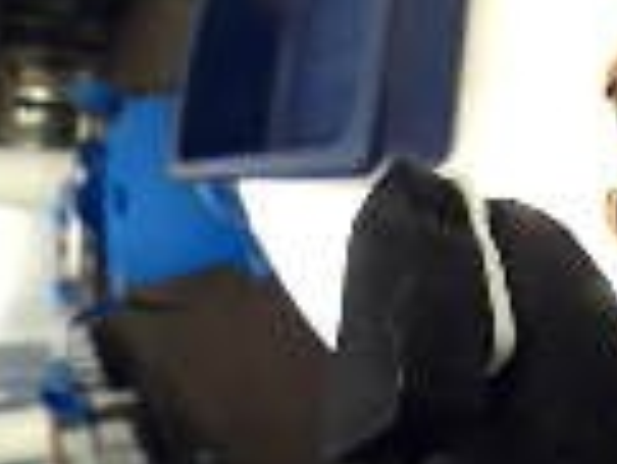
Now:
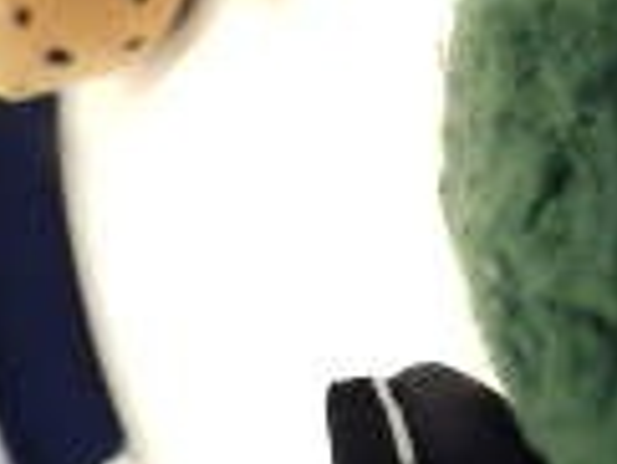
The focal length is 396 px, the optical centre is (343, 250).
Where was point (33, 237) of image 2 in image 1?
out of view
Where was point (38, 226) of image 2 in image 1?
out of view
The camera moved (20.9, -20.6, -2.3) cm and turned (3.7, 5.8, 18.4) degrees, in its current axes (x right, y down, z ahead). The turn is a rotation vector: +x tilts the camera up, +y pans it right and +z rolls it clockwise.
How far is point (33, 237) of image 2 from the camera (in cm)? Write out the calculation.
Same point in image 1: out of view, so can't triangulate
Depth ≈ 24.0 cm
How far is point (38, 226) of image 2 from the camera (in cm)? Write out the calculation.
Same point in image 1: out of view, so can't triangulate
Depth ≈ 24.4 cm
